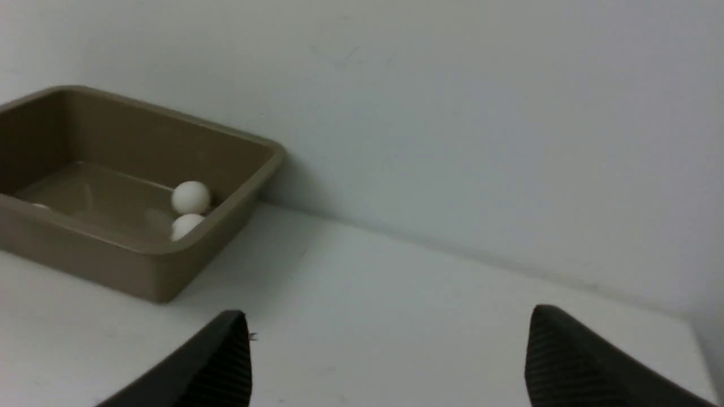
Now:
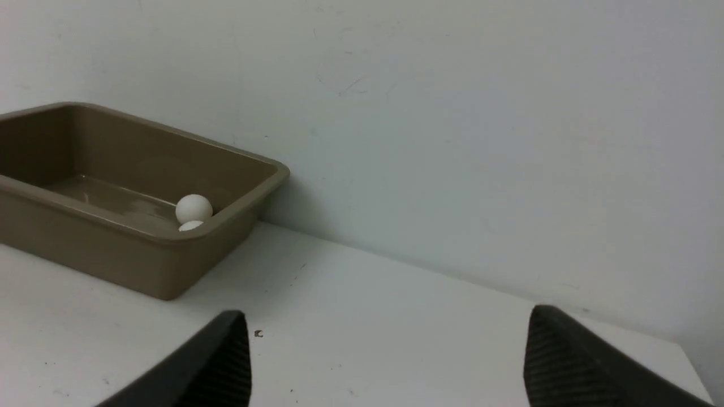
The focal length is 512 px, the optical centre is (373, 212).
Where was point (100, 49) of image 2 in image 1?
[82, 30]
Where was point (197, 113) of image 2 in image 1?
[188, 94]
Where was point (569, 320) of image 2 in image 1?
on the gripper
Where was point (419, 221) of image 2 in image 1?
[424, 201]
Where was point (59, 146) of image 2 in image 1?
[52, 135]
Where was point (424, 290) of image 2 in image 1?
[429, 274]
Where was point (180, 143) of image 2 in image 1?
[173, 127]
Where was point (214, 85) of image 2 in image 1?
[201, 65]
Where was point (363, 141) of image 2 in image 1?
[362, 121]
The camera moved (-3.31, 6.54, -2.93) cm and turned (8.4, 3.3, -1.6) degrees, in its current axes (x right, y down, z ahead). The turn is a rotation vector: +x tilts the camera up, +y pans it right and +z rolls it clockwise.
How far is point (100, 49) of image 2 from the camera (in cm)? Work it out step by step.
Same point in image 1: (82, 30)
Lens distortion: small
Without the rotation = (82, 30) rotated by (-8.4, -3.3, 1.6) degrees = (59, 98)
Parallax in y = 98 - 49 = 49 px
Pixels from centre = 98 - 212 = -114 px
Depth = (focal length · move down - pixels from centre · move ahead) / parallax = (512 · 6.54 - (-114) · (-2.93)) / 49 = (3348.48 - 334.02) / 49 = 3014.46 / 49 = 61.5 cm
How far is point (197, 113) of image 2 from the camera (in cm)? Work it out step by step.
Same point in image 1: (188, 94)
Lens distortion: small
Without the rotation = (188, 94) rotated by (-8.4, -3.3, 1.6) degrees = (161, 164)
Parallax in y = 164 - 113 = 51 px
Pixels from centre = 164 - 212 = -48 px
Depth = (focal length · move down - pixels from centre · move ahead) / parallax = (512 · 6.54 - (-48) · (-2.93)) / 51 = (3348.48 - 140.64) / 51 = 3207.84 / 51 = 62.9 cm
